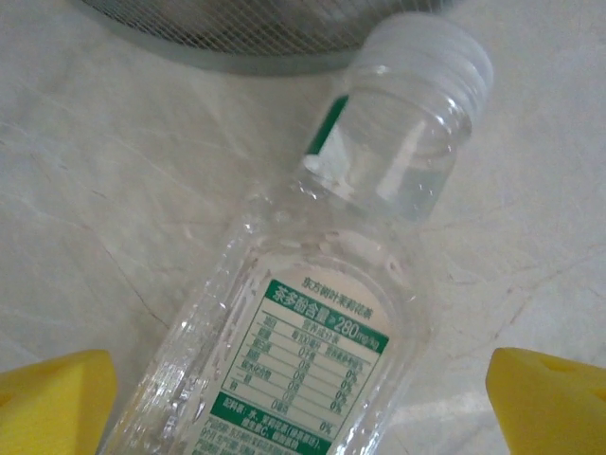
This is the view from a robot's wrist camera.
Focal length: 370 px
what is distance of the bin near (189, 24) to the camera
Answer in cm.
11.1 centimetres

Of the two, the green-labelled bottle near (312, 332) and the point at (81, 393), which is closest to the camera?
the point at (81, 393)

For this image, is the point at (400, 157) less than 20 centimetres away from the camera?
yes

From the camera, how far is the point at (256, 58), in cm?
12.7 centimetres

Which has the lower depth value, the point at (426, 113) or the point at (519, 82)?
the point at (426, 113)

Work out how far the point at (158, 327) is from the camera's viewpoint. Answer in cm.
13.3 centimetres

Quick one: depth of the point at (373, 324), in cm?
14.0 centimetres

